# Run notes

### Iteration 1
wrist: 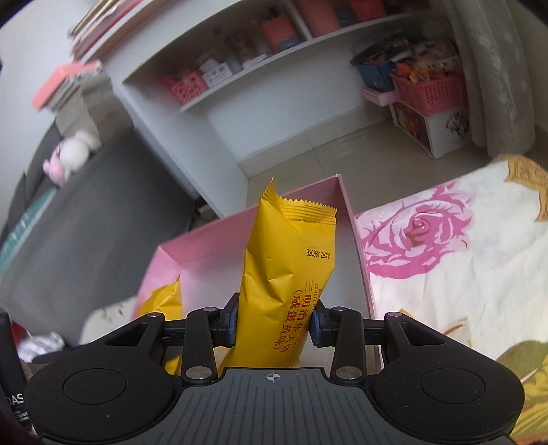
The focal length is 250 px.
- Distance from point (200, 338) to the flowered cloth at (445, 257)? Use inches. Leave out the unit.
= 8
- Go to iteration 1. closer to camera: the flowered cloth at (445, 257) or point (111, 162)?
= flowered cloth at (445, 257)

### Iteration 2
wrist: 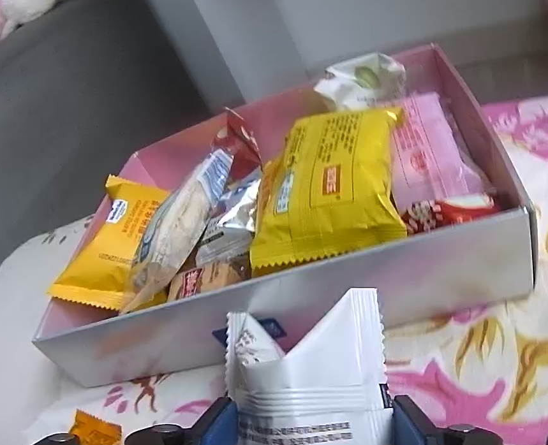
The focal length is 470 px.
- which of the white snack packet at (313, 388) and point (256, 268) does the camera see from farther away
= point (256, 268)

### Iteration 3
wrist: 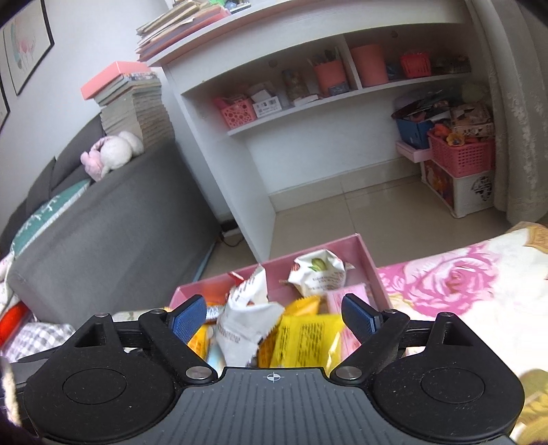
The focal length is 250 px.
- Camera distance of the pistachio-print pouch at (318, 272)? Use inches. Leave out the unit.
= 10
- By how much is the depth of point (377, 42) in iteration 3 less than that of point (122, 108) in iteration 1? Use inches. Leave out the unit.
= 4
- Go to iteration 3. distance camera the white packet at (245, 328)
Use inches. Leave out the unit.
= 8
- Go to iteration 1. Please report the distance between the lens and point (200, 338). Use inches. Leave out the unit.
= 3
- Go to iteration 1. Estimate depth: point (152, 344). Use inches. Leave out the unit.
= 3
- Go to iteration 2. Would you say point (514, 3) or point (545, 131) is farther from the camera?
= point (514, 3)
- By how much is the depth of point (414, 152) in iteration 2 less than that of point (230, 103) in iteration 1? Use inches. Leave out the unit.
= 27
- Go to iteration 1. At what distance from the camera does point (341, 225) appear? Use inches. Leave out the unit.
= 10
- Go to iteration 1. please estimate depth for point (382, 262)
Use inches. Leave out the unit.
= 8
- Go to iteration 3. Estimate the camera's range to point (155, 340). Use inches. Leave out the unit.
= 3
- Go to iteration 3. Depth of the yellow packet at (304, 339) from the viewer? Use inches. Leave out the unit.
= 7
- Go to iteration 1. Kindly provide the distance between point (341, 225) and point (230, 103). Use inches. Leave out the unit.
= 34
